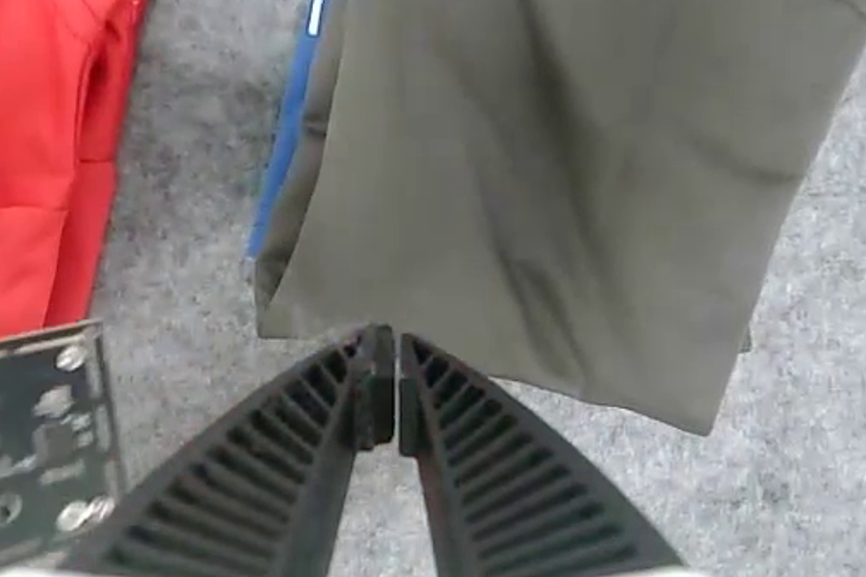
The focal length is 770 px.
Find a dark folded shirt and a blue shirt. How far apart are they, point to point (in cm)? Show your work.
Dark folded shirt: pixel (571, 105), depth ≈ 23.1 cm
Blue shirt: pixel (296, 129), depth ≈ 24.2 cm
Offset across the image ≈ 8.4 cm
Depth offset = 24.2 - 23.1 = 1.1 cm
Distance = √(offset across the image² + depth offset²) = √(8.4² + 1.1²) = 8.5 cm
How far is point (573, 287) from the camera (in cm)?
24.4
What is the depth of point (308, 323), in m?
0.22
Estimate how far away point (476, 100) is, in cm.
23.5
